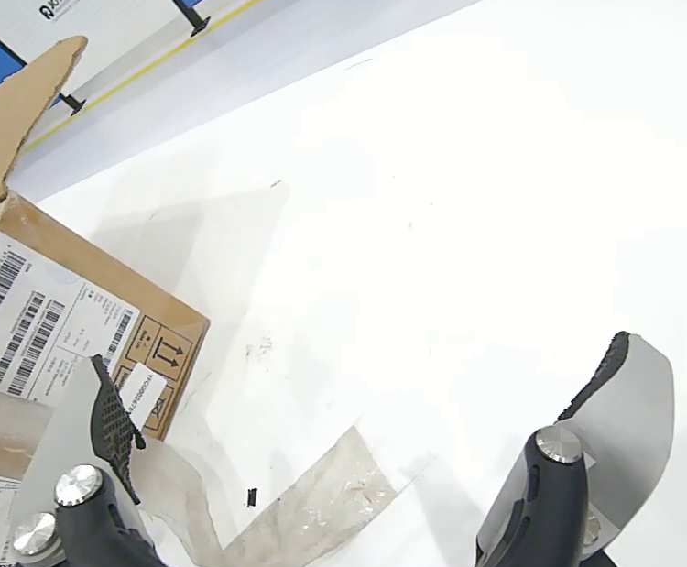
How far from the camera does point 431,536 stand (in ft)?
0.65

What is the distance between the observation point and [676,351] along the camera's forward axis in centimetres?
18.8

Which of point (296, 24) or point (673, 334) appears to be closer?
point (673, 334)

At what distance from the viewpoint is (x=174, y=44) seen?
9.943 ft

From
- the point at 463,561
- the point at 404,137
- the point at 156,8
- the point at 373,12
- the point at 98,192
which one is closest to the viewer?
the point at 463,561

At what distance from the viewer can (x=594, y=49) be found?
30.4cm

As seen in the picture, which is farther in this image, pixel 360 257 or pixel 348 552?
pixel 360 257

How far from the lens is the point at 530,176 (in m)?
0.28

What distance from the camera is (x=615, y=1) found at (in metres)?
0.32

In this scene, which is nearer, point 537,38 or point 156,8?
point 537,38

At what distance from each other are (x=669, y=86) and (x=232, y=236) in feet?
1.12

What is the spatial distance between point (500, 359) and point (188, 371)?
0.765 feet

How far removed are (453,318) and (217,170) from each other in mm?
328

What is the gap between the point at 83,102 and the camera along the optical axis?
3.51 m

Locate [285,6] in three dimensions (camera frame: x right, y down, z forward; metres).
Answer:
(-0.325, -1.448, 2.378)

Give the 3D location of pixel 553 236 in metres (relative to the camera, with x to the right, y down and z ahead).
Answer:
(0.117, -0.027, 0.247)

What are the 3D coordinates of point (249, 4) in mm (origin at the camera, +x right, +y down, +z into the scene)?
(-576, -1647, 2680)

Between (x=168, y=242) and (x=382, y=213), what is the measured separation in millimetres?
242

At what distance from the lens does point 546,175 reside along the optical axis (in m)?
0.27

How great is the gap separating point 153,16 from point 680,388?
3572 millimetres

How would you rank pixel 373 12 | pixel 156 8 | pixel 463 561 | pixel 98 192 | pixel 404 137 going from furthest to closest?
1. pixel 156 8
2. pixel 373 12
3. pixel 98 192
4. pixel 404 137
5. pixel 463 561

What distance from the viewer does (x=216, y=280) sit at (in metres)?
0.38

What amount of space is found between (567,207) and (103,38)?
3754 millimetres
